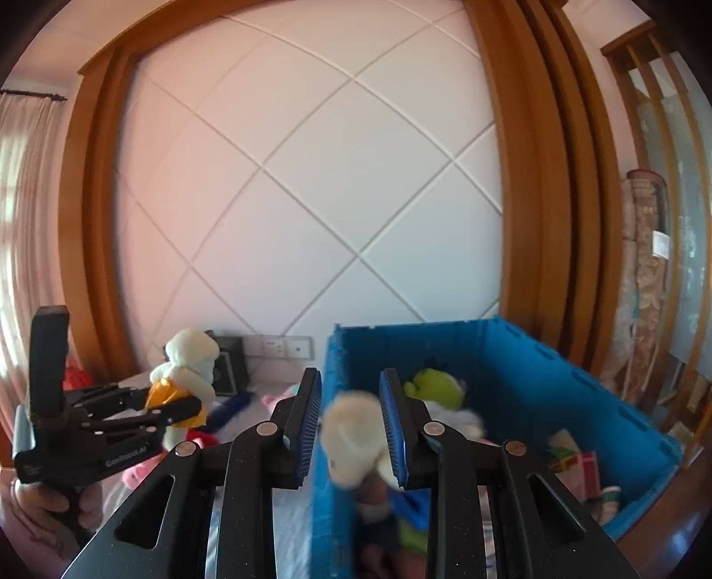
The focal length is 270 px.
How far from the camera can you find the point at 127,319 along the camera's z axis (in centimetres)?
78.2

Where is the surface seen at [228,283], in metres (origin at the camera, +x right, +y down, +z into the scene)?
(-0.357, -0.063, 0.749)

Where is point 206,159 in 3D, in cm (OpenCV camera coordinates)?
(-42.9, -43.1, 65.3)

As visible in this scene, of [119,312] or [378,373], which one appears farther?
[119,312]

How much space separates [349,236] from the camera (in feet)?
2.347

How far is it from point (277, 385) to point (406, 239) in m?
0.583

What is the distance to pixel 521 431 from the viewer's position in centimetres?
44.0

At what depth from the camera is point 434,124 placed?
62.8 cm

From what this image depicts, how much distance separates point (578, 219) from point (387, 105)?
2.095 ft

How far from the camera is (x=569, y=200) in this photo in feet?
1.711

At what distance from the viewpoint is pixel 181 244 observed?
718 millimetres

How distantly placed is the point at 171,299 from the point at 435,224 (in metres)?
0.844

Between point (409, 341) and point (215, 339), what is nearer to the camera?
point (409, 341)

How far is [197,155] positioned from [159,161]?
0.164 metres

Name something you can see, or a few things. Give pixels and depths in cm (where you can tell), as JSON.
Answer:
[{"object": "blue crate", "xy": [534, 356], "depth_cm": 44.1}, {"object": "bear", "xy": [189, 361]}, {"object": "blurred cream plush doll", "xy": [352, 441]}, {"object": "green plush", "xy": [434, 388], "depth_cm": 52.2}]

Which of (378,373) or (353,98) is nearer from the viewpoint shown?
(378,373)

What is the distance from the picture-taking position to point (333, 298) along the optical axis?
75.8cm

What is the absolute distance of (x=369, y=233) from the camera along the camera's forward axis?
713 mm
